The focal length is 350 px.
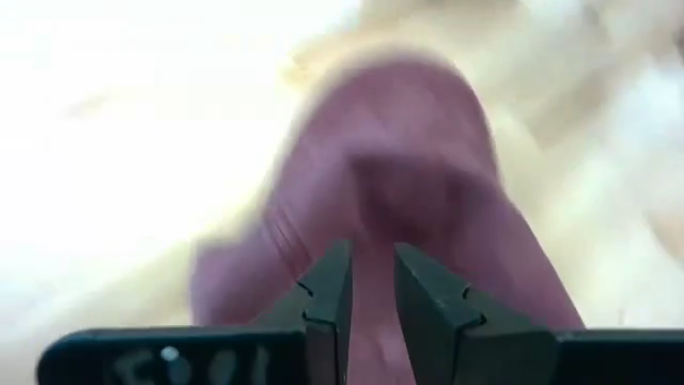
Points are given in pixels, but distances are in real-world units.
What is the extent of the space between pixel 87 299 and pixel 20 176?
0.286ft

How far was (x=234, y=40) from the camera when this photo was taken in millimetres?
258

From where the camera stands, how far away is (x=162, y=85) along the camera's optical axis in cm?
23.7

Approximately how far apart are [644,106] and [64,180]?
1.458 ft

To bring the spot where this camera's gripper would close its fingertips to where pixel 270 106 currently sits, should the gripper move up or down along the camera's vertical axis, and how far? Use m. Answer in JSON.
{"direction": "up", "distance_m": 0.084}

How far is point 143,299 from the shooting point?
0.624ft

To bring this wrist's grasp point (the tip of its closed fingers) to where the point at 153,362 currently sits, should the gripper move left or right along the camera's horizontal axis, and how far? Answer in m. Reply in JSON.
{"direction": "left", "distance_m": 0.030}

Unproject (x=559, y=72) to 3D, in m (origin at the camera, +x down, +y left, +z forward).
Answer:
(-0.109, -0.186, 0.297)

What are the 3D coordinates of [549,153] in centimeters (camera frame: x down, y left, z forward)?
(-3.5, -15.8, 26.6)

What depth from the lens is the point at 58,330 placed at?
17.9cm

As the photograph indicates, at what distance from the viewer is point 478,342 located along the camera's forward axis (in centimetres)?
5.5

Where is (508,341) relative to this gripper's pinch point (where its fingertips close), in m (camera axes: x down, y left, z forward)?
(0.000, -0.012, -0.063)

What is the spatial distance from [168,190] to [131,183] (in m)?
0.022

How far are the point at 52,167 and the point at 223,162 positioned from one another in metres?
0.100

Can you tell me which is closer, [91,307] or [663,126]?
[91,307]

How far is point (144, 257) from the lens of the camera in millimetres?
198

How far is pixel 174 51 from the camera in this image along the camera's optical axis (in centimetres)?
24.7

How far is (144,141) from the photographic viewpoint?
0.221 metres

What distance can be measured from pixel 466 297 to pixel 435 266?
0.055 feet

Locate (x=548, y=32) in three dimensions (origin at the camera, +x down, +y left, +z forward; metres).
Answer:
(-0.151, -0.185, 0.312)

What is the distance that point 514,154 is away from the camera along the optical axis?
26.0cm

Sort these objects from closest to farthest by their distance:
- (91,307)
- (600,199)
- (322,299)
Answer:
(322,299)
(91,307)
(600,199)

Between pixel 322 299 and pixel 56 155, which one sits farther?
pixel 56 155

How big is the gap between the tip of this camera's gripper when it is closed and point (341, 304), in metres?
0.041

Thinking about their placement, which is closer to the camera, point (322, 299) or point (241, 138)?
point (322, 299)

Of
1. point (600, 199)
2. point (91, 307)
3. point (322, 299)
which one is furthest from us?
point (600, 199)
